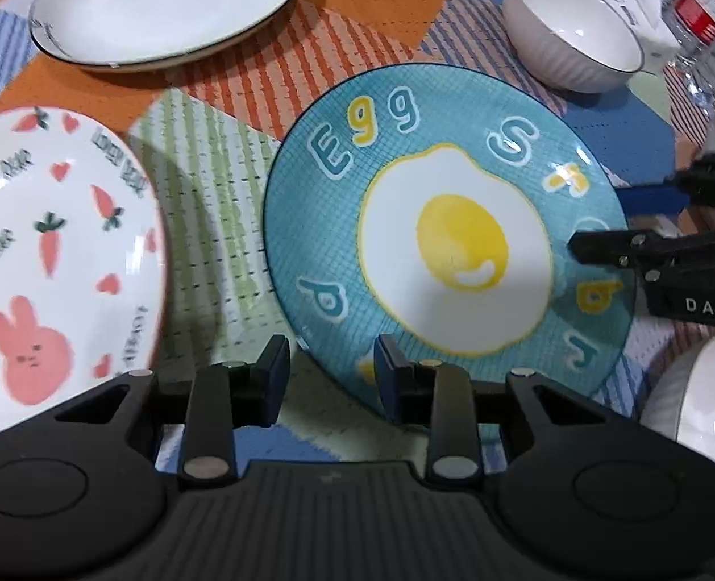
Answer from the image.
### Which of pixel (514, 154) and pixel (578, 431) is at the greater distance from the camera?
pixel (514, 154)

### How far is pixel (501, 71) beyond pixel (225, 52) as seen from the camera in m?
0.037 m

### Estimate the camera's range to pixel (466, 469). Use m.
0.064 m

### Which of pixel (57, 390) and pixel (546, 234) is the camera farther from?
pixel (546, 234)

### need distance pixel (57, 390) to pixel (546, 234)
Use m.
0.267 m

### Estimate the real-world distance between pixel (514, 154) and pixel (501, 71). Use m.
0.101 m

